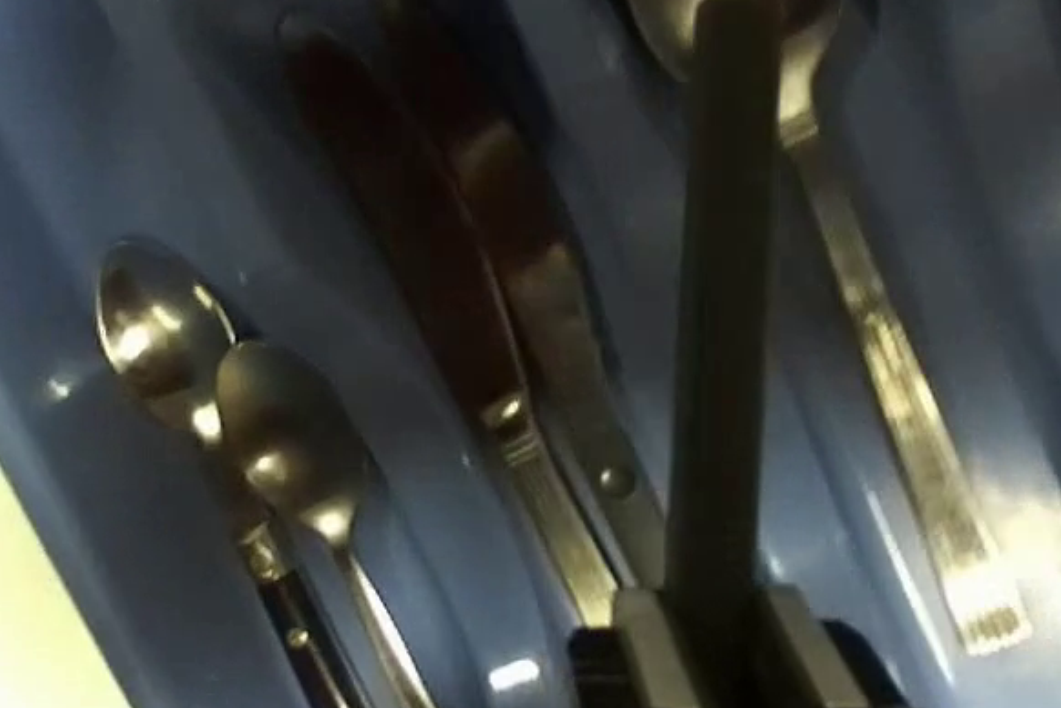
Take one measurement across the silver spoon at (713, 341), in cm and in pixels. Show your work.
True span ≈ 1.1 cm
Edge pixels: (677, 340), (764, 344)
Apparent span = √((764 - 677)² + (344 - 340)²) = 87 px
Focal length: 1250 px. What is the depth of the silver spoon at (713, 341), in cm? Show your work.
Depth = focal length × true span / apparent span = 1250 × 1.1 / 87 = 15.8 cm
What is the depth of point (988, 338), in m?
0.249
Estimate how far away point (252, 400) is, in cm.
28.3
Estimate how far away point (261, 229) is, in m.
0.272
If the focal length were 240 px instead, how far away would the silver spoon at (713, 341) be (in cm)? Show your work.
Depth = focal length × true span / apparent span = 240 × 1.1 / 87 = 3.0 cm
